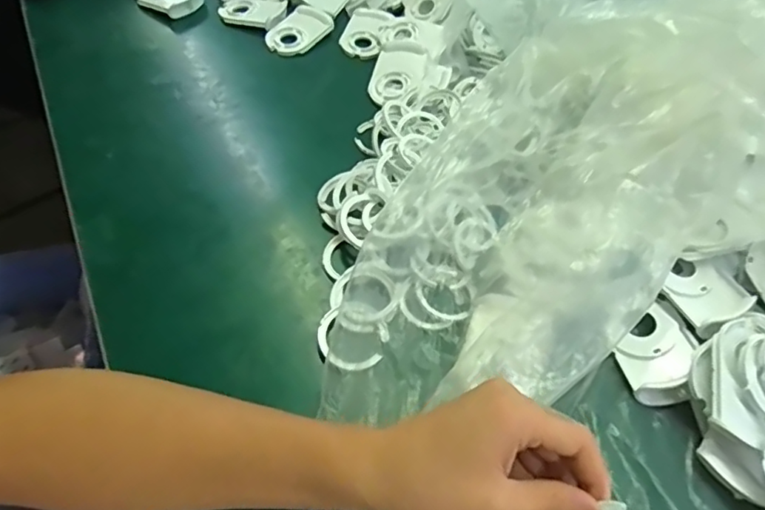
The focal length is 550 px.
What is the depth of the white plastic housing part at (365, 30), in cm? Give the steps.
Endpoints: (380, 10), (351, 56)
True span ≈ 6.7 cm
Span in the image = √((380 − 351)² + (56 − 10)²) = 54 px
Depth = focal length × true span / span in the image = 550 × 6.7 / 54 = 68.2 cm
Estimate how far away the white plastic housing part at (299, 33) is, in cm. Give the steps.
Endpoints: (274, 52), (323, 10)
True span ≈ 7.7 cm
Span in the image = √((323 − 274)² + (52 − 10)²) = 65 px
Depth = focal length × true span / span in the image = 550 × 7.7 / 65 = 65.2 cm
